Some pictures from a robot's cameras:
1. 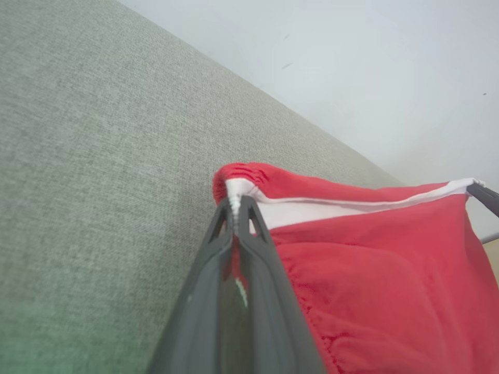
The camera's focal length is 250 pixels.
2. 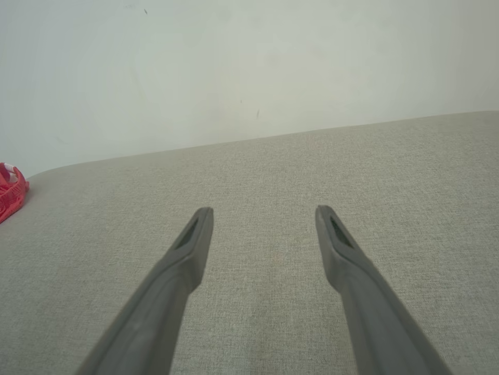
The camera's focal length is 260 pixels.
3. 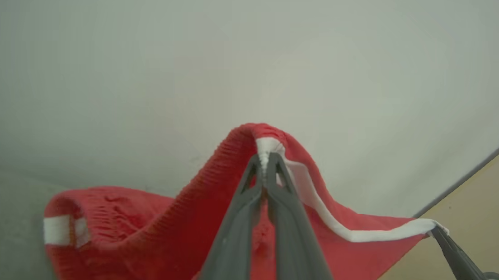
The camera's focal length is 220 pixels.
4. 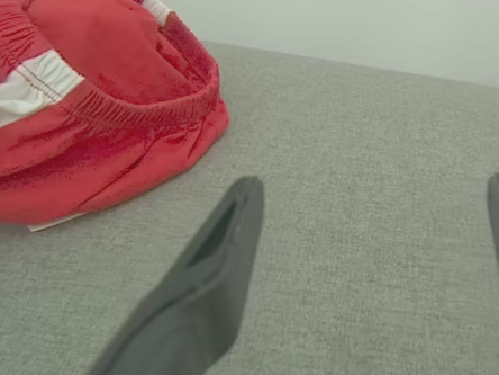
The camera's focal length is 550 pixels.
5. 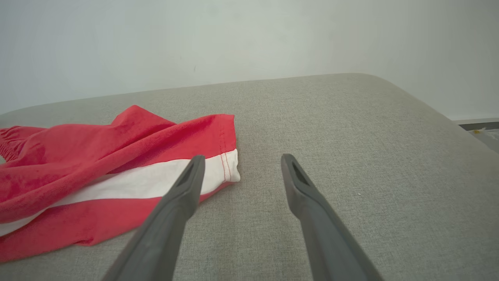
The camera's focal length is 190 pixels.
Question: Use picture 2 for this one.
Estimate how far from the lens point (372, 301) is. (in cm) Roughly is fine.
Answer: Around 6 centimeters.

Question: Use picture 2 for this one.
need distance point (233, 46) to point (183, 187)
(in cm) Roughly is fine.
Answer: Around 36 centimeters.

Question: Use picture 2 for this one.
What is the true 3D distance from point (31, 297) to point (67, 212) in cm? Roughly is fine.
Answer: Around 14 centimeters.

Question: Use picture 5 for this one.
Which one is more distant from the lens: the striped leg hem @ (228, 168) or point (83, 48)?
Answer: Point (83, 48).

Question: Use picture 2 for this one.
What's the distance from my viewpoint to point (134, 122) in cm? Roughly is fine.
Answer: Around 70 centimeters.

